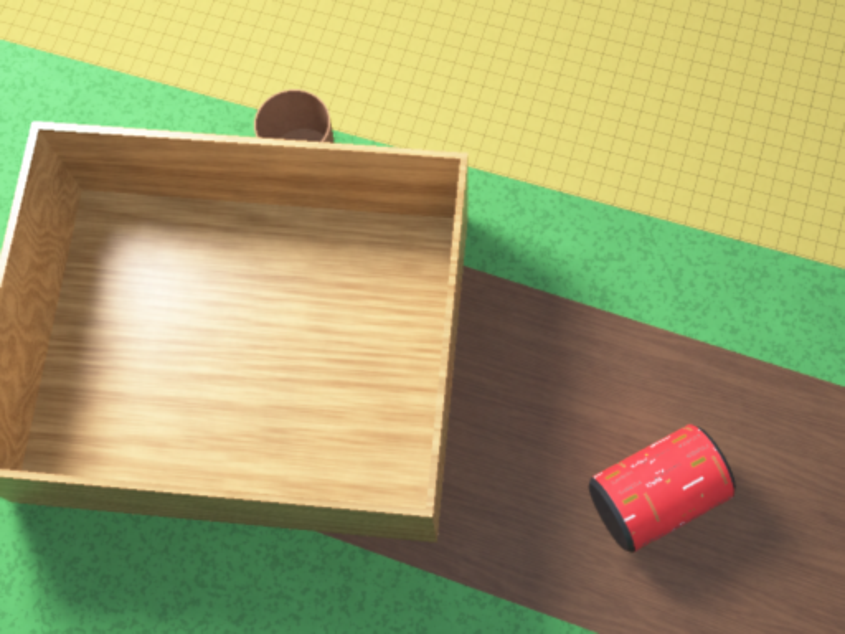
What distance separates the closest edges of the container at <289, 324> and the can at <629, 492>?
0.13 metres.

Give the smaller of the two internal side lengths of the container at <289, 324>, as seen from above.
0.32 metres.

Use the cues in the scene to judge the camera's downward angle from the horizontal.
70 degrees.

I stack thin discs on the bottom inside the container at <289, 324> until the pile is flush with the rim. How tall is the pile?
0.13 metres.

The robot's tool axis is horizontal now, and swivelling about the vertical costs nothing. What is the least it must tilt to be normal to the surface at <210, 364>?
90 degrees.

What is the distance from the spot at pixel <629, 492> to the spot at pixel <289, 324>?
0.36 metres.

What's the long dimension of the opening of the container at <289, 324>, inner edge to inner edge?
0.39 metres.

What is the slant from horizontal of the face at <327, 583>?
0 degrees.

